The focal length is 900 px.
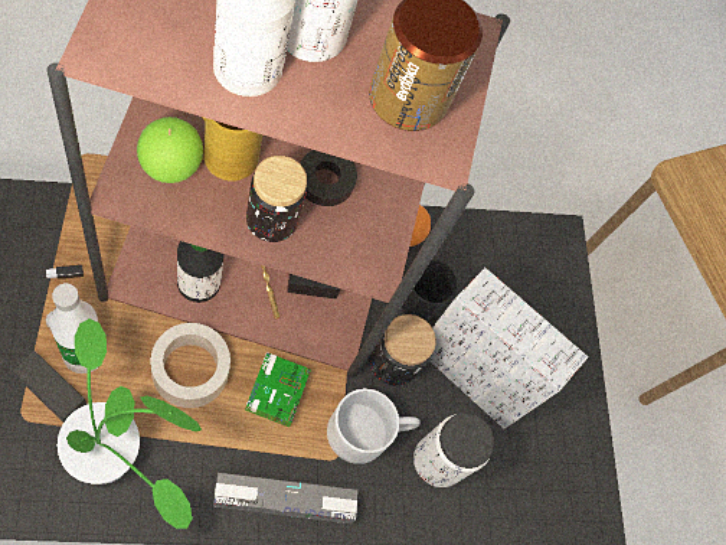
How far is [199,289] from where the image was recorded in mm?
1259

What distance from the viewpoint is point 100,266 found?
46.09 inches

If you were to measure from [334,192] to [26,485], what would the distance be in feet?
1.874

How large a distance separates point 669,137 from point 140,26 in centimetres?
205.6

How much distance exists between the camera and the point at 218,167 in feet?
3.472

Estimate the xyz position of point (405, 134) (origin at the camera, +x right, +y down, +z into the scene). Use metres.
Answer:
(0.038, -0.124, 0.816)

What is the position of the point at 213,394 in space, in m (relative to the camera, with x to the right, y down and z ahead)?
(-0.206, 0.168, 1.234)

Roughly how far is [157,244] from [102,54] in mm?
567

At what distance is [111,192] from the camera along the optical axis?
104.5 cm

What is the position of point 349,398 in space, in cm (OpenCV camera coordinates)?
(-2.0, 17.3, 124.9)

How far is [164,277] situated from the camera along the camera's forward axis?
1.314 metres

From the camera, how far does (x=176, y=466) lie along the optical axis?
122.1cm

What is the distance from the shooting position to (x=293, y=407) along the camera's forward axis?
1252 millimetres

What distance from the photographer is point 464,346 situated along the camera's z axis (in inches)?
48.80

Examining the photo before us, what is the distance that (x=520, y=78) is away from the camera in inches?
100.96
